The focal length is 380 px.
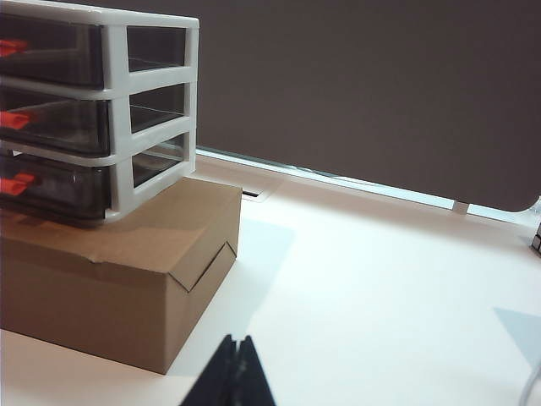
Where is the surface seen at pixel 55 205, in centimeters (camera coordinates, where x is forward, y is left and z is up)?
(29.7, 16.9, -0.3)

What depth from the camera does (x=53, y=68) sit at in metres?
0.26

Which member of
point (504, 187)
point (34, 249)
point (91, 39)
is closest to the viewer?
point (91, 39)

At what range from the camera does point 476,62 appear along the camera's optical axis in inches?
21.83

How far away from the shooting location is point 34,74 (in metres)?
0.26

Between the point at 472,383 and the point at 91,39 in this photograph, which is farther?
the point at 472,383

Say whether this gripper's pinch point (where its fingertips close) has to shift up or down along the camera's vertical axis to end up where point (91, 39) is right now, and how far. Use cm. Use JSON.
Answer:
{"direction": "up", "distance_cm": 14.0}

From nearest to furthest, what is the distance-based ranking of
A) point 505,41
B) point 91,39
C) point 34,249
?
point 91,39, point 34,249, point 505,41

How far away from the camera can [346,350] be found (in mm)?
341

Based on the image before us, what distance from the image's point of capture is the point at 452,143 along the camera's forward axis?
0.61 metres

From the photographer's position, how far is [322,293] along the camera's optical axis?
16.26 inches

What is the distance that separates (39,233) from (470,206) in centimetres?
64.5

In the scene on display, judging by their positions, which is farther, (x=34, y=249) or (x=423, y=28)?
(x=423, y=28)

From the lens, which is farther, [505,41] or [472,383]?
[505,41]

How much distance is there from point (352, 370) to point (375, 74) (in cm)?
44.8

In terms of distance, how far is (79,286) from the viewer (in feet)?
0.94

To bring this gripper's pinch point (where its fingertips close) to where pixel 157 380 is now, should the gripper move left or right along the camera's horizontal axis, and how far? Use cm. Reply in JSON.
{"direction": "left", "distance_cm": 8.0}

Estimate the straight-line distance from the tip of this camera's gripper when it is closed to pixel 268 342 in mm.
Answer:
259

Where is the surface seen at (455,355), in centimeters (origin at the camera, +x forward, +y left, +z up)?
(35.1, -16.3, -14.0)

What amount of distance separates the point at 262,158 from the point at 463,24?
1.262ft

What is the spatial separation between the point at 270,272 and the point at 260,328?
0.298 ft

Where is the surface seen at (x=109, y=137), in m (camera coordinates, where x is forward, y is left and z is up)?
(0.277, 0.119, 0.046)

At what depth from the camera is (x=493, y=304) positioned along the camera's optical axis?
0.43 m

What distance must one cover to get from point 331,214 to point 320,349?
0.947ft

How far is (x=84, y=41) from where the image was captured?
0.24m

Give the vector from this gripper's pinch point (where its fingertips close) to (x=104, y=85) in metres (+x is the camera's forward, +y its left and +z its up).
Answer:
(0.162, 0.105, 0.114)

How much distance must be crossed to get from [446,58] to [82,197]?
0.52m
